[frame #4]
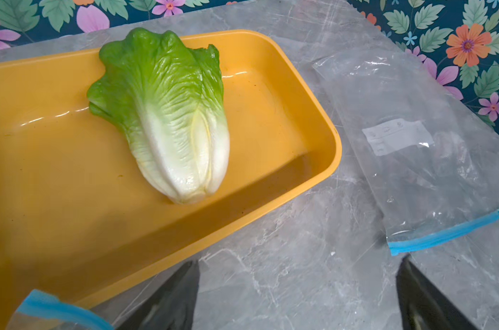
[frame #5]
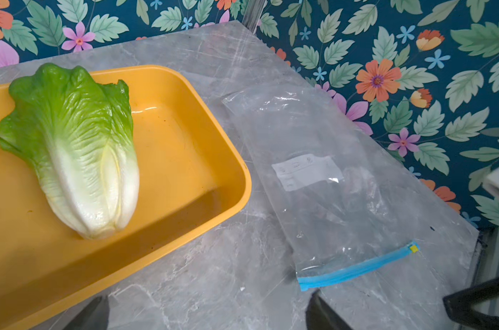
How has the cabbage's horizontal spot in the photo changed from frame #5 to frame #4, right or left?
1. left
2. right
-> 2. right
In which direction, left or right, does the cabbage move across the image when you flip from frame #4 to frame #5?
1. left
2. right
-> 1. left
